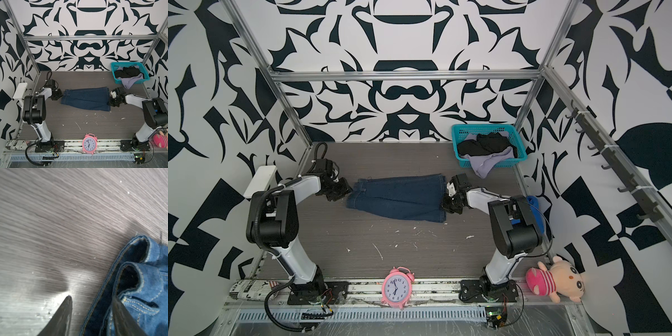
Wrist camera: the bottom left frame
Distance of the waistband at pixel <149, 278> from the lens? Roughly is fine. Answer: 0.10 metres
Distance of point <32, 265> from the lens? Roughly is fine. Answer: 0.09 metres
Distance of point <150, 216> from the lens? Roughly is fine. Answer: 0.12 metres
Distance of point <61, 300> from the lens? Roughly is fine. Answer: 0.11 metres
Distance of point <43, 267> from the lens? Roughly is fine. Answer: 0.10 metres
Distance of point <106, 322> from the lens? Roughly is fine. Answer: 0.12 metres
